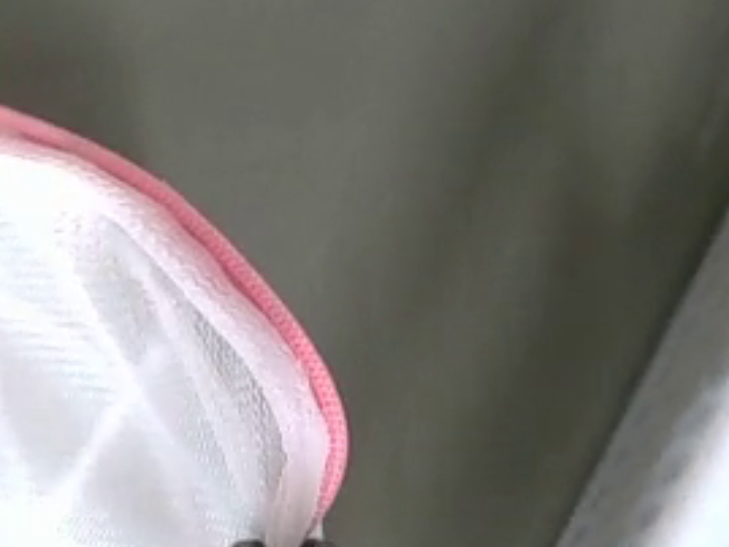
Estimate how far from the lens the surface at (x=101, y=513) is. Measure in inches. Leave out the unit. 6.7
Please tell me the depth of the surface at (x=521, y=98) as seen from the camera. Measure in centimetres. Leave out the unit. 24.2
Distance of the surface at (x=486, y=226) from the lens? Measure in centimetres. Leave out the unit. 24.7
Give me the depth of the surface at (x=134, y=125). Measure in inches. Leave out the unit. 9.0
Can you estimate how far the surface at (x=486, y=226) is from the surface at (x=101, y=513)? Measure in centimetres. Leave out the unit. 11.6
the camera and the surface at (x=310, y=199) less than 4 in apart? No.
